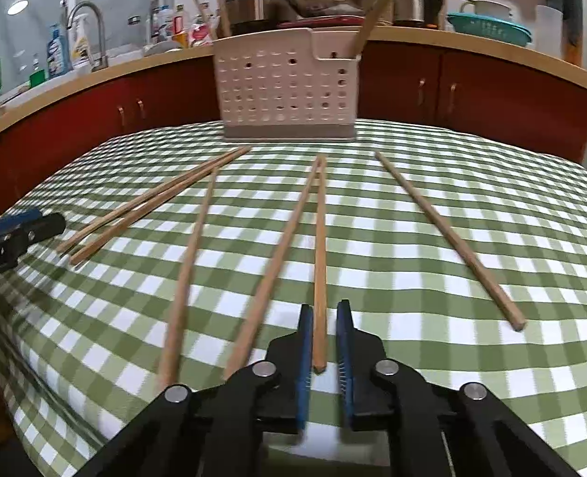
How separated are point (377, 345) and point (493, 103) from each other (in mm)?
627

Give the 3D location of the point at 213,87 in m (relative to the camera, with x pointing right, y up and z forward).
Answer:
(-0.291, 0.526, 0.877)

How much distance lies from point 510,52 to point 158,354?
0.69 metres

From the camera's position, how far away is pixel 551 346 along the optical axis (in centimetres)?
9.3

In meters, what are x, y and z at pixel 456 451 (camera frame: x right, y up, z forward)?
(0.041, -0.057, 0.051)

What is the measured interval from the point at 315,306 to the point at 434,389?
0.244 feet

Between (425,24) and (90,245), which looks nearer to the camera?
(90,245)

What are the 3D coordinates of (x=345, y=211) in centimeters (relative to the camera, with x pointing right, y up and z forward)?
(3.8, 2.0, 20.7)

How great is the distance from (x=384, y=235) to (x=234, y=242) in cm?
9.7

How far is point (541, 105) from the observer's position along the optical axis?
377 millimetres

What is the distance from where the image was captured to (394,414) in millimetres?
61

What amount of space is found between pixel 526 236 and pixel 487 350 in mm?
120

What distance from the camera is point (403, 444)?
47 millimetres

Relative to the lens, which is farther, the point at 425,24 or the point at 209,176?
the point at 425,24

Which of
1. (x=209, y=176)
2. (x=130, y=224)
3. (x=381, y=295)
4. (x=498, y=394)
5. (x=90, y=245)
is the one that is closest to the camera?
(x=498, y=394)

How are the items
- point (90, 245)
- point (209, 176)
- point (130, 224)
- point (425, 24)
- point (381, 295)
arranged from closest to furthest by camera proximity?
point (381, 295) → point (90, 245) → point (130, 224) → point (209, 176) → point (425, 24)

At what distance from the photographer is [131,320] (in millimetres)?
137

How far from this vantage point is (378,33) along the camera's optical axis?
518mm

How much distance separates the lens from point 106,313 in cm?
14.1

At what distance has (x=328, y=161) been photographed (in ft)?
0.95

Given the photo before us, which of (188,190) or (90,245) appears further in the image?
(188,190)

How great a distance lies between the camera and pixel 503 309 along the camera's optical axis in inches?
4.53

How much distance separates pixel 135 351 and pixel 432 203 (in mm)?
229
